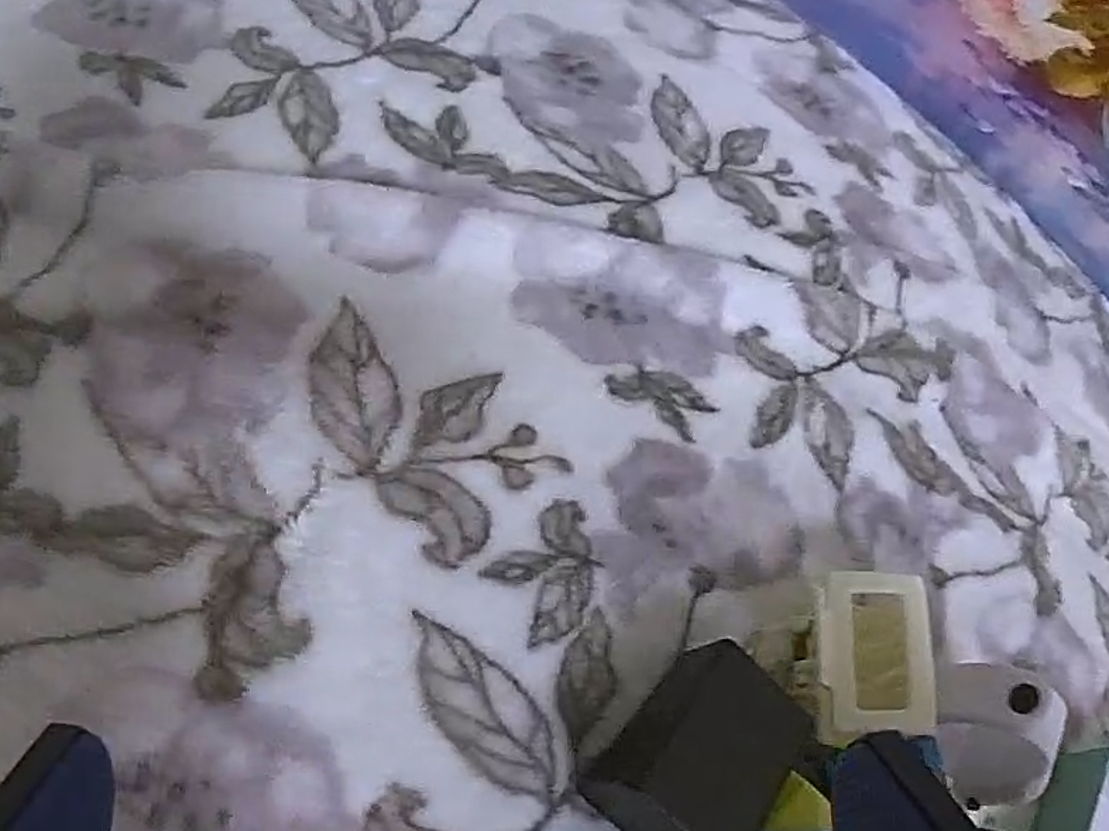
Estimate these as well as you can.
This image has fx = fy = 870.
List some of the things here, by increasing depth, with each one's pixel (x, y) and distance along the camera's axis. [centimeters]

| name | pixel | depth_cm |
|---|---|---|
| white plastic object | [1001, 730] | 20.4 |
| white plastic object | [875, 660] | 22.4 |

